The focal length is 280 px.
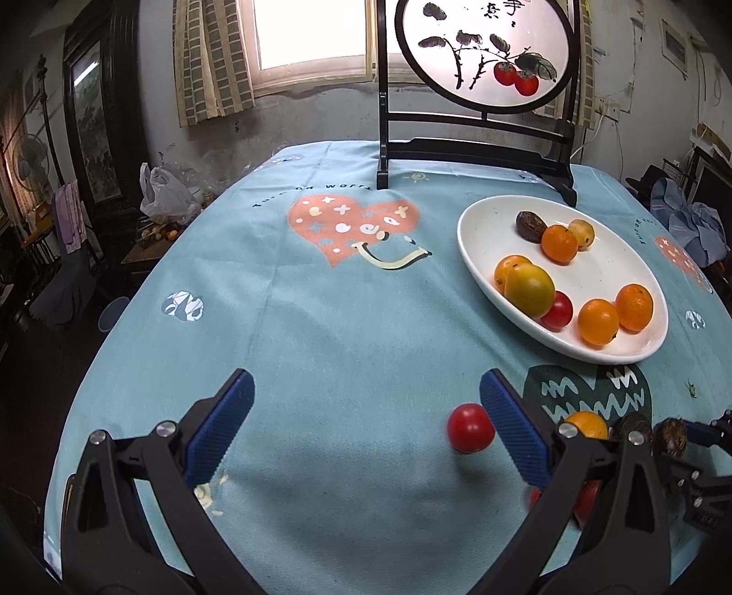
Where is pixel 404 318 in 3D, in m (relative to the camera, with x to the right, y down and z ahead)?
(0.030, 0.022, 0.217)

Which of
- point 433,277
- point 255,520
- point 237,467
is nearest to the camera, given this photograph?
point 255,520

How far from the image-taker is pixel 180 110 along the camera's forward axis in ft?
2.452

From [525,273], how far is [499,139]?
3.354 feet

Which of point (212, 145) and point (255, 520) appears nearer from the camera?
point (255, 520)

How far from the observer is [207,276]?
9.97 inches

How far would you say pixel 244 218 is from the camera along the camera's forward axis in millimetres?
320

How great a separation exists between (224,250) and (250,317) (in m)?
0.108

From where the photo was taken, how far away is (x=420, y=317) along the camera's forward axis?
0.218 metres

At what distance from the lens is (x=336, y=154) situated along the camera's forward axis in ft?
1.763

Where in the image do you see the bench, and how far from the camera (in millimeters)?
[320, 321], 216 millimeters

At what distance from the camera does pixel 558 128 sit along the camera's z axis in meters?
0.376

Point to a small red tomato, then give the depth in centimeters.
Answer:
(470,428), 13.4 centimeters

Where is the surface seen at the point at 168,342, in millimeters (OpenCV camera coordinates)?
(-171, 45, 197)

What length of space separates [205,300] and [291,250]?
0.101 metres

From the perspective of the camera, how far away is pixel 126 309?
0.730 feet

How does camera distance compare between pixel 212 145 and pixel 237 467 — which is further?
pixel 212 145

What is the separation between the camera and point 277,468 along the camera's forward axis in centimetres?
13.7

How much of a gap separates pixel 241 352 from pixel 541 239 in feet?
1.061
